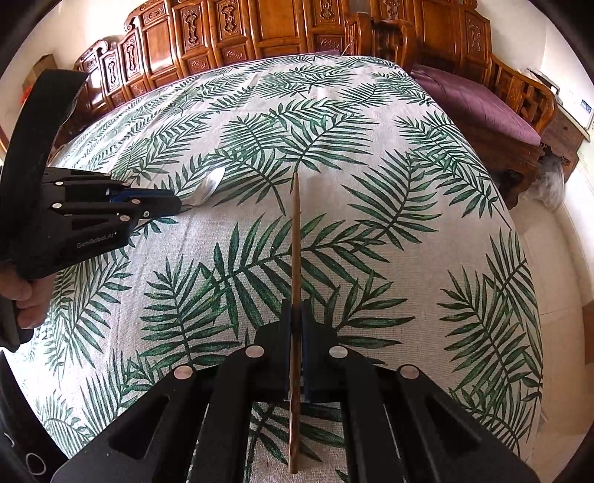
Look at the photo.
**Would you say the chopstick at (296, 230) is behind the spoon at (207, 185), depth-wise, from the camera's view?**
No.

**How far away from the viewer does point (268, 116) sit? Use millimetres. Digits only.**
249

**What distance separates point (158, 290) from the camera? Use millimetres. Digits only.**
147

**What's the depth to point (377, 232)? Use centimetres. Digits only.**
15.2

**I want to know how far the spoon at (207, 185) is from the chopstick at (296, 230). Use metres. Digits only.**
0.099

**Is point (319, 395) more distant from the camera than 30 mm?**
Yes.

